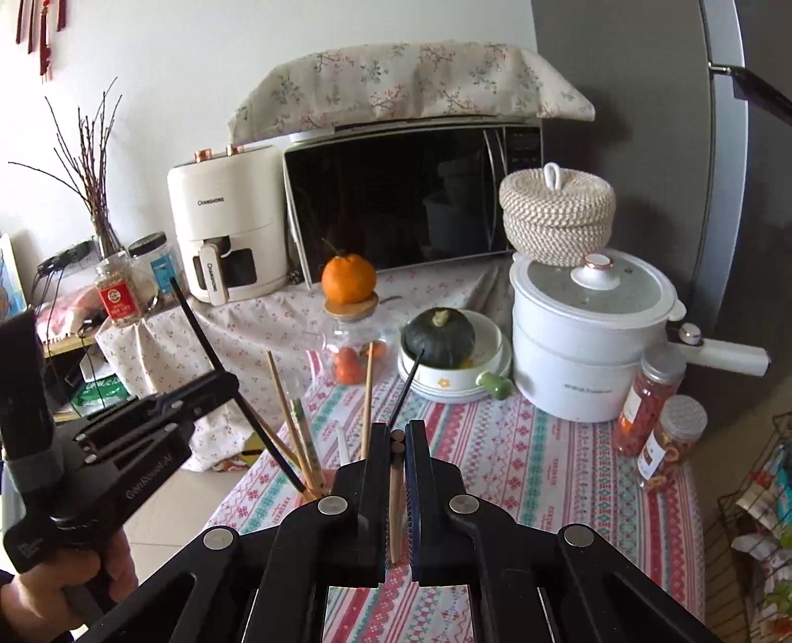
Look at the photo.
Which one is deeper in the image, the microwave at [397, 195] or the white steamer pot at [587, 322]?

That's the microwave.

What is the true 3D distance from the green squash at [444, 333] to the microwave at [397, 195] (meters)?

~0.260 m

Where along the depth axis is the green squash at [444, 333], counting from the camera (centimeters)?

51.4 cm or so.

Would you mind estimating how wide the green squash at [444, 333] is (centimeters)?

Just about 10.7 cm.

